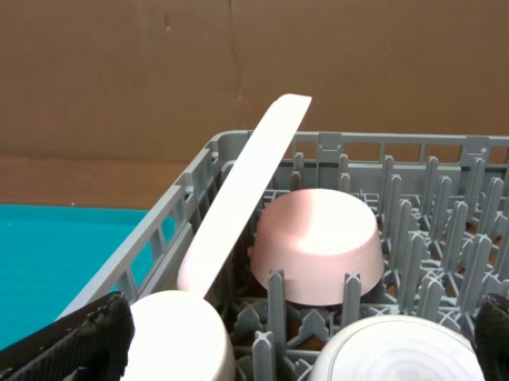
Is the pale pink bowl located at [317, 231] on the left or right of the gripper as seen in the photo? right
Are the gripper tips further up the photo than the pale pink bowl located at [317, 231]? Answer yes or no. no
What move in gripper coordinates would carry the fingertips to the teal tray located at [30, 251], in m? left by 0.31 m, down by 0.17 m and forward by 0.26 m
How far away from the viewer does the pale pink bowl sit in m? around 0.28 m
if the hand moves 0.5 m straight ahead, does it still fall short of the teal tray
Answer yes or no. no
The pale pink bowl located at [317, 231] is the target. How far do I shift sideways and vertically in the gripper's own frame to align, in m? right by 0.01 m and down by 0.08 m
